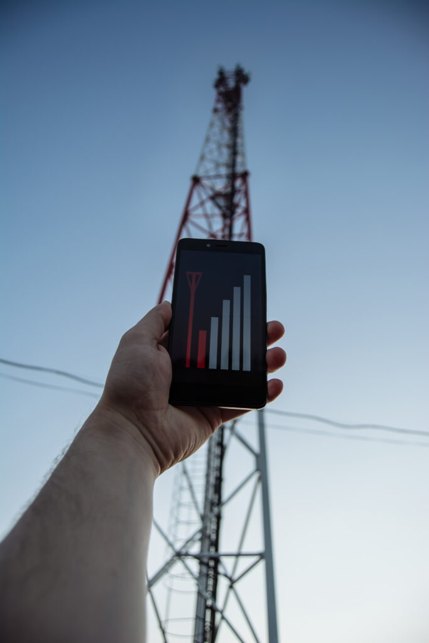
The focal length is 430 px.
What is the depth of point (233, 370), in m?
0.354
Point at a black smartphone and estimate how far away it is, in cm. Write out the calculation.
Position in the image: (218, 324)
Edge pixels: (218, 241), (218, 405)
Apparent size = 405 - 241 = 164 px
Real size ≈ 14.0 cm
Depth = focal length × real size / apparent size = 430 × 14.0 / 164 = 36.7 cm
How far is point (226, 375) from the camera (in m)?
0.353
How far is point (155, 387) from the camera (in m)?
0.317
